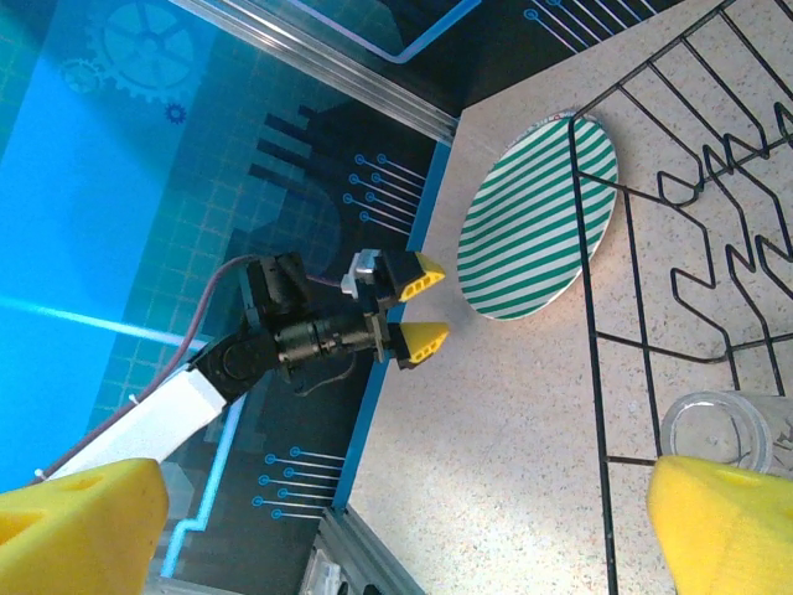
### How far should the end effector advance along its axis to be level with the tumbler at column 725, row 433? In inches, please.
About 5.3 inches.

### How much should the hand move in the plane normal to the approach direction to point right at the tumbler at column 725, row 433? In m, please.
Right 0.175 meters and down 0.106 meters.

